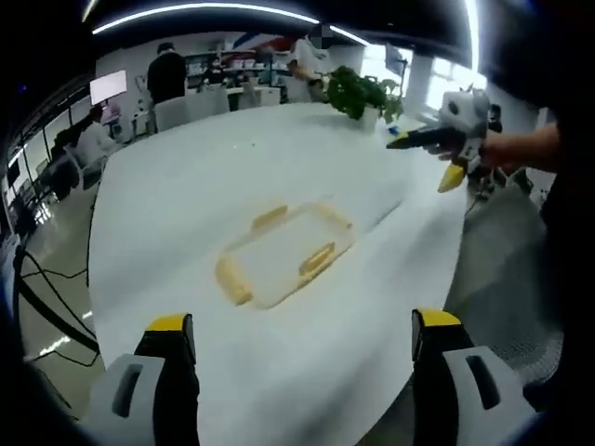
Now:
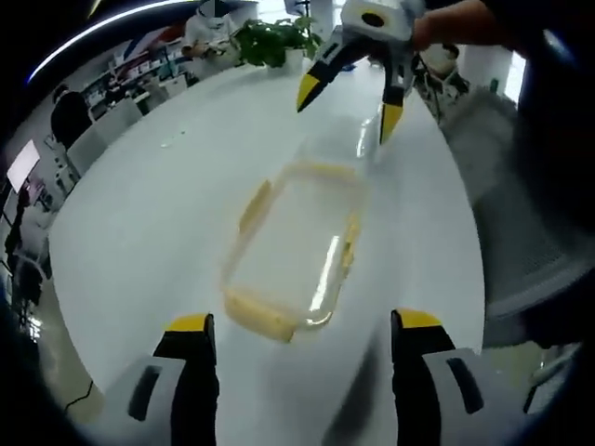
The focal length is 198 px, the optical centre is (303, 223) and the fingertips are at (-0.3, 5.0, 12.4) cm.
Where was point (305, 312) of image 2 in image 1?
[261, 294]
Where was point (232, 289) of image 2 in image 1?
[226, 256]
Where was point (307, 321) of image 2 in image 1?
[259, 299]
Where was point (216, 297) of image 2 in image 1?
[213, 258]
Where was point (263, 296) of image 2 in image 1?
[242, 271]
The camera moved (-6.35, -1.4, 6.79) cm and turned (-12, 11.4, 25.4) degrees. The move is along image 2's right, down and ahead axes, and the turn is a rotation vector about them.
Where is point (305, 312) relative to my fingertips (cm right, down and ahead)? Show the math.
In image 1: (261, 294)
Lens distortion: small
With the camera's turn undone = (261, 294) rotated by (12, -11.4, -25.4) degrees = (249, 272)
Disparity in x = 249 - 305 = -56 px
Pixels from centre = 249 - 303 = -54 px
Depth = (focal length * move right - pixels from centre * move ahead) / disparity = (198 * (-6.35) - (-54) * 6.79) / (-56) = (-1257.3 - (-366.66)) / (-56) = -890.64 / (-56) = 15.9 cm
Right of the camera ≈ 0.2 cm
Down from the camera ≈ 7.8 cm
Offset = (right, down, depth) - fingertips = (0.2, 7.8, 15.9) - (-0.3, 5.0, 12.4) = (0.5, 2.8, 3.5) cm
Between the fingers? no
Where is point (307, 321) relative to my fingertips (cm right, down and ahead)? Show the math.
In image 1: (259, 299)
Lens distortion: small
With the camera's turn undone = (259, 299) rotated by (12, -11.4, -25.4) degrees = (249, 277)
Disparity in x = 249 - 307 = -58 px
Pixels from centre = 249 - 303 = -54 px
Depth = (focal length * move right - pixels from centre * move ahead) / disparity = (198 * (-6.35) - (-54) * 6.79) / (-58) = (-1257.3 - (-366.66)) / (-58) = -890.64 / (-58) = 15.4 cm
Right of the camera ≈ 0.3 cm
Down from the camera ≈ 8.3 cm
Offset = (right, down, depth) - fingertips = (0.3, 8.3, 15.4) - (-0.3, 5.0, 12.4) = (0.6, 3.3, 3.0) cm
Between the fingers? no
